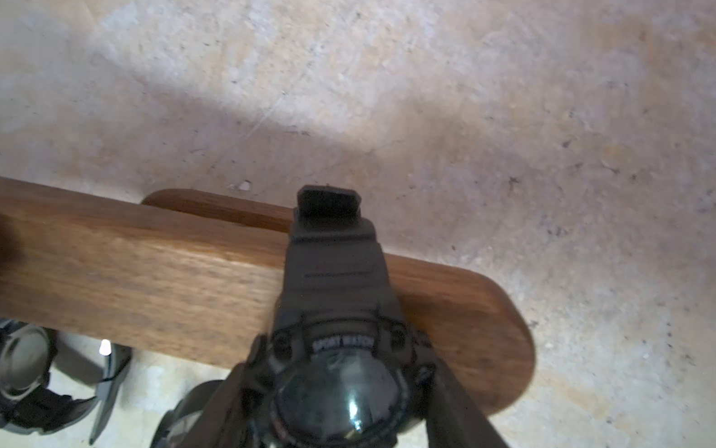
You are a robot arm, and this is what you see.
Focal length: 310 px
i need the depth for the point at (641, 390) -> 193 millimeters
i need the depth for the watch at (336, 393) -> 83 millimeters
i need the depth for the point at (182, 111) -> 177 millimeters
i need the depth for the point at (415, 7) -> 171 millimeters
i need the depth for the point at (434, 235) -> 184 millimeters
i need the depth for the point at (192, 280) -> 100 millimeters
